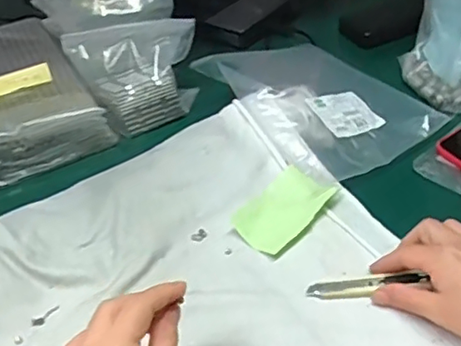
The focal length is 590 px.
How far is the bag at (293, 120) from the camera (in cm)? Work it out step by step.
Endpoints: (191, 64), (449, 120)
Real span ≈ 29.5 cm
Span in the image = √((449 - 191)² + (120 - 64)²) = 264 px
Distance = focal length × real span / span in the image = 590 × 29.5 / 264 = 65.9 cm
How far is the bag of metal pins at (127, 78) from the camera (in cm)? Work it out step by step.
Endpoints: (60, 41), (193, 41)
Real span ≈ 15.2 cm
Span in the image = 193 - 60 = 133 px
Distance = focal length × real span / span in the image = 590 × 15.2 / 133 = 67.4 cm
